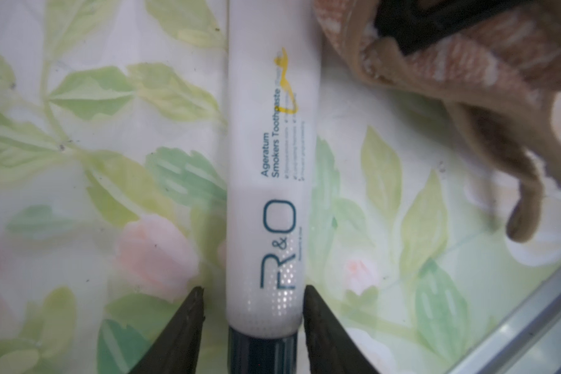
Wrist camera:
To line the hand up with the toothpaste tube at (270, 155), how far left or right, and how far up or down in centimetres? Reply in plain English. 0.5 centimetres right and 5.8 centimetres up in the gripper's frame.
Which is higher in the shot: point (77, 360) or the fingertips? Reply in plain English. In the shot, the fingertips appear higher than point (77, 360).
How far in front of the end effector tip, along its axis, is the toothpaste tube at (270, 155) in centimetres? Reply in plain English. Something like 2.1 centimetres.
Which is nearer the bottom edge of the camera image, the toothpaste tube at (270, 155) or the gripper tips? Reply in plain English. The gripper tips are closer to the bottom edge than the toothpaste tube at (270, 155).
